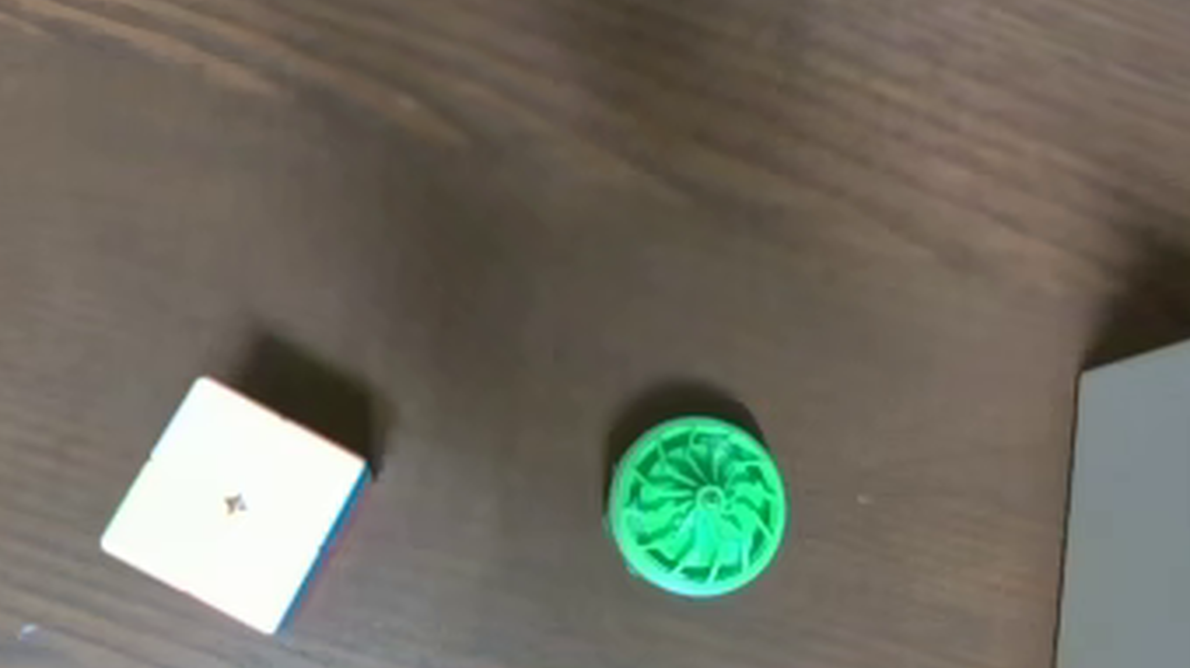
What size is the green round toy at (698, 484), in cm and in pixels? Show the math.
Real size ≈ 5.1 cm
Edges: (698, 417), (698, 596)
Size in the image = 596 − 417 = 179 px
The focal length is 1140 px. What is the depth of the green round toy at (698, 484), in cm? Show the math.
Distance = focal length × real size ÷ size in the image = 1140 × 5.1 ÷ 179 = 32.5 cm
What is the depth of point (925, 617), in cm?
35.9
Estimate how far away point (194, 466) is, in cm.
29.0
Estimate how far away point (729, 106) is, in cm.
38.3
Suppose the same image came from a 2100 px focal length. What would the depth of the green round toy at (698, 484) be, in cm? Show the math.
Distance = focal length × real size ÷ size in the image = 2100 × 5.1 ÷ 179 = 59.8 cm
